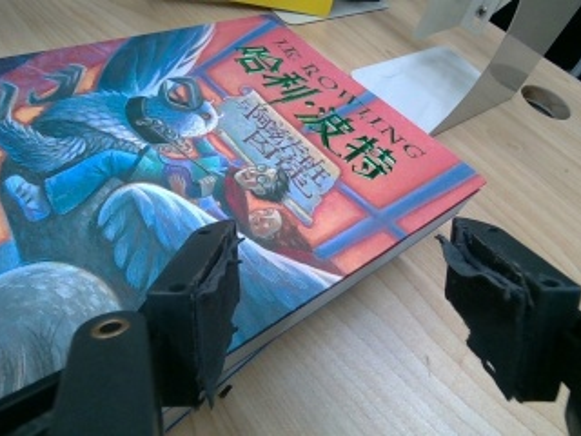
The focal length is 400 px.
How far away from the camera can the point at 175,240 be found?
0.140m

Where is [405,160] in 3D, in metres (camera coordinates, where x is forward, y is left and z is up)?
(0.177, -0.052, 0.026)

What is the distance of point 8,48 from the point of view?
254 mm

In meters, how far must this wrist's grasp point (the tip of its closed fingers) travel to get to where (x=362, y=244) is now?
0.037

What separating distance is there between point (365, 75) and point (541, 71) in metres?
0.215

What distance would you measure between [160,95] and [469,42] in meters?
0.343

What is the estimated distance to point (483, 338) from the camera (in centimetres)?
8.1

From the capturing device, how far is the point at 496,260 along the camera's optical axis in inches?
3.11

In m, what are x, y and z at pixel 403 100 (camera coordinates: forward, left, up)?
(0.304, -0.089, 0.091)

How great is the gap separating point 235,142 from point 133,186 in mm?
46

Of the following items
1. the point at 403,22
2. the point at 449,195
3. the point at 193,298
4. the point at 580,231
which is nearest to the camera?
the point at 193,298

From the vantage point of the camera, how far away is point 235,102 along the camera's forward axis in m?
0.189

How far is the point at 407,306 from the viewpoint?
19.9 cm

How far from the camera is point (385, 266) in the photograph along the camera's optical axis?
8.31 inches

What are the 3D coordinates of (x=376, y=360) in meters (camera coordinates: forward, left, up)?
(0.179, -0.040, -0.065)

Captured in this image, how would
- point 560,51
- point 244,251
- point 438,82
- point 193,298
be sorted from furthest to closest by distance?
point 560,51
point 438,82
point 244,251
point 193,298

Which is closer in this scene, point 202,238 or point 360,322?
point 202,238

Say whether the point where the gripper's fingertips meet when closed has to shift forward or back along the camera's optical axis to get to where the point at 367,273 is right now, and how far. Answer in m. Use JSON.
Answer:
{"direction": "forward", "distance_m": 0.046}

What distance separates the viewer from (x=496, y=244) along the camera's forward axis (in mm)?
83

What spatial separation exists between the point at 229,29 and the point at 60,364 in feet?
0.623

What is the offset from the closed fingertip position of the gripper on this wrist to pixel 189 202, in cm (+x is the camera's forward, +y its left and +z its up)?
(3.9, 5.3, 1.2)

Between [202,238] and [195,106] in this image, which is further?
[195,106]

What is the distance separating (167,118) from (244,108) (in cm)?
3.5

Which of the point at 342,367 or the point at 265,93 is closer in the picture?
the point at 342,367

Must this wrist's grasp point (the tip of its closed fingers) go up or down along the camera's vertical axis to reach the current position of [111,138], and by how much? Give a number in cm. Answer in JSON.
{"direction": "up", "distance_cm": 3.9}

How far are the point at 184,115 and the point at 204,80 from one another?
0.028m

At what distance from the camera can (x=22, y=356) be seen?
0.111m
